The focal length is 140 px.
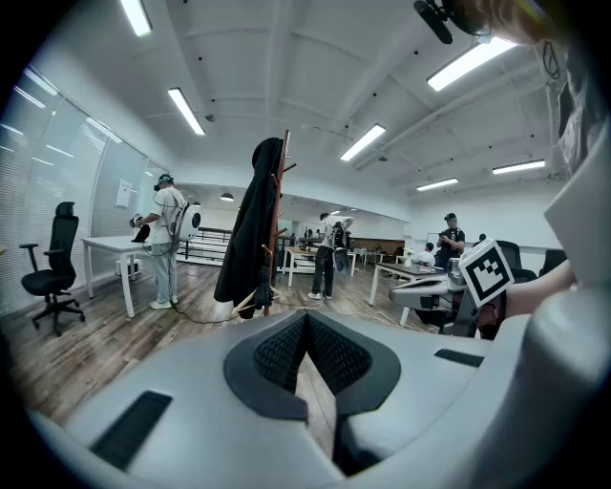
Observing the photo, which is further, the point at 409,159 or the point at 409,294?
the point at 409,159

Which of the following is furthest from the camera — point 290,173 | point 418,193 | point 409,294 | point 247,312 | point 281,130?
point 418,193

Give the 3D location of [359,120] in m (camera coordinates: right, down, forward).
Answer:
(1.207, -2.780, 2.571)

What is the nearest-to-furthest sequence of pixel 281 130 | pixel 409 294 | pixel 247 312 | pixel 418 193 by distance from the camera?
pixel 409 294 → pixel 247 312 → pixel 281 130 → pixel 418 193

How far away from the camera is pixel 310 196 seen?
408.7cm

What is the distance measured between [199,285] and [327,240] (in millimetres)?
2521

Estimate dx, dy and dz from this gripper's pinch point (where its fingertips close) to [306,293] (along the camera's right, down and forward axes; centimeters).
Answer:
(1.0, 91.5, 258.4)

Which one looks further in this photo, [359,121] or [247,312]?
[359,121]

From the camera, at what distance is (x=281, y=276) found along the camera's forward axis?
364.4 cm

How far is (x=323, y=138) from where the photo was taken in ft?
10.485

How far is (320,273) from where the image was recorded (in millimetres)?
2470

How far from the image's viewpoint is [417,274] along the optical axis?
5.308 feet

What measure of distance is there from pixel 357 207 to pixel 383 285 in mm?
2476

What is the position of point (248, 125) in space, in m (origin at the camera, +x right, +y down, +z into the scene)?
(-1.409, -2.910, 2.832)

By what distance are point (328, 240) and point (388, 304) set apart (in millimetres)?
1684

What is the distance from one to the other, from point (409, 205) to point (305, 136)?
4.579 meters

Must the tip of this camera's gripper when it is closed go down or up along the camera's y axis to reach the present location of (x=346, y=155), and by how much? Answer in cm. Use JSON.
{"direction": "up", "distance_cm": 205.6}

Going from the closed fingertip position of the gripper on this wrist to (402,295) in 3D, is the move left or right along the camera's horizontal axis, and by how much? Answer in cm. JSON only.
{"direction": "right", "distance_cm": 15.2}

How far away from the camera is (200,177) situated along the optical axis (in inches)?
130.49

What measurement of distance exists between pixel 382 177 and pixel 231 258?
5346 mm

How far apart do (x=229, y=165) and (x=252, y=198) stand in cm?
376.2

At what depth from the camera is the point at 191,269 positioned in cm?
303.0

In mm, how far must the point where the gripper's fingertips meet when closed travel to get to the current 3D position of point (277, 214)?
795

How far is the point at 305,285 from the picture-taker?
3.179m

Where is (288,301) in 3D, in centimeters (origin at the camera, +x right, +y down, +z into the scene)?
(-28.3, 95.3, 227.3)

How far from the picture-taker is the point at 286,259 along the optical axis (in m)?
3.798

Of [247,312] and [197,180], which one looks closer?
[247,312]
